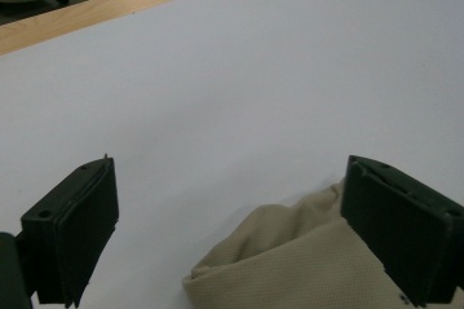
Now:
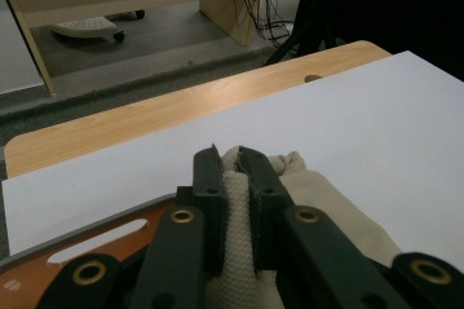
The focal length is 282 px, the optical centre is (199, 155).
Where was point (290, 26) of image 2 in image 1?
out of view
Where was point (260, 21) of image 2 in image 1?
out of view
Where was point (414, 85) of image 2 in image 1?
out of view
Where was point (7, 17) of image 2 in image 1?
out of view
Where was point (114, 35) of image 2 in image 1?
out of view
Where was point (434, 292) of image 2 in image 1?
on the gripper
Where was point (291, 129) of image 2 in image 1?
[160, 57]
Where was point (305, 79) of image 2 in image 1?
out of view
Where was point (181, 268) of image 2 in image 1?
on the gripper
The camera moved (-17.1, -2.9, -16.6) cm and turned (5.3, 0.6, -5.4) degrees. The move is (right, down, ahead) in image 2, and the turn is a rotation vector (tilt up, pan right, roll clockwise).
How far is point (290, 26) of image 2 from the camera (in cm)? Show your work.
Same point in image 1: out of view, so can't triangulate
Depth by eye ≈ 185.0 cm
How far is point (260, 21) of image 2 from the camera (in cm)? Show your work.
Same point in image 1: out of view, so can't triangulate
Depth by eye ≈ 175.9 cm
